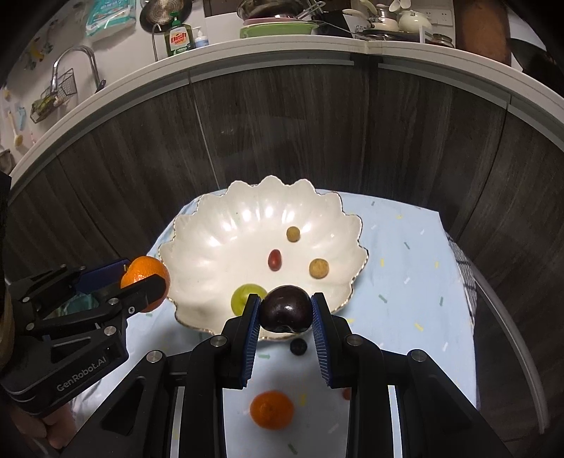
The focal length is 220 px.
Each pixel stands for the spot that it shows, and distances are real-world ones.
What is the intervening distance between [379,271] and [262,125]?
0.403 meters

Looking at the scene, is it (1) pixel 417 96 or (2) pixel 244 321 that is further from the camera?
(1) pixel 417 96

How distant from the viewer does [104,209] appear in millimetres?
435

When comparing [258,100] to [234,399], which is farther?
[258,100]

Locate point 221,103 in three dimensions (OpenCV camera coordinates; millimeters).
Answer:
(-138, -303, 387)

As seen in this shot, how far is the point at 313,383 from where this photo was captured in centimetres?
20.7

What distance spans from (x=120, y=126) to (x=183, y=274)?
1.230 feet

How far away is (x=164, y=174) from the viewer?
0.452 meters

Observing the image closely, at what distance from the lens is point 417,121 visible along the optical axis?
353 mm

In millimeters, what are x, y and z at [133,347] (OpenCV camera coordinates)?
(-226, 156, 237)

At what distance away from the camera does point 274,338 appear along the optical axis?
193 mm

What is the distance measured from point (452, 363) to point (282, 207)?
1.179ft

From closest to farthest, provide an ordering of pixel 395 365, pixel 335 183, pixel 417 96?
pixel 395 365 < pixel 417 96 < pixel 335 183

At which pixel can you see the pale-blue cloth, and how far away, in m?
(405, 282), 0.279 m

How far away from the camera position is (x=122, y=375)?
20.3cm

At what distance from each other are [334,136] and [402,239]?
0.354 meters

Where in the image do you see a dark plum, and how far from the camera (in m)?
[286, 309], 0.101 m

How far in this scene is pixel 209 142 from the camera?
1.454 feet

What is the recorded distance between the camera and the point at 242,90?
0.381m
